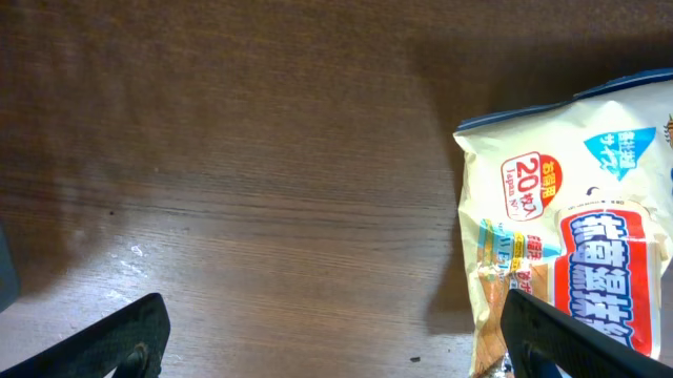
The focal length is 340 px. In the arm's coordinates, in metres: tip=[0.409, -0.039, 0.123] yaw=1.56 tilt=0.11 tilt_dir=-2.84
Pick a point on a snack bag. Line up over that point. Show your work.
Snack bag: at (566, 205)
Where the gripper would land: (343, 171)
Gap right in the image: about 0.125 m
Gap up in the image: about -0.008 m
Image right, in the arm's axes = (cos(yaw), sin(yaw)) = (cos(1.56), sin(1.56)) = (0.011, 1.000)
Image up, in the arm's axes = (-sin(yaw), cos(yaw)) = (-1.000, 0.011)
Move = gap right * image right + gap up * image up = 0.125 * (0.011, 1.000) + (-0.008) * (-1.000, 0.011) = (0.009, 0.125) m
New position = tip + move = (0.409, -0.039) + (0.009, 0.125) = (0.418, 0.086) m
Distance to move = sqrt(0.009^2 + 0.125^2) = 0.125 m
Already lined up (within 0.02 m)? 0.125 >= 0.02, so no
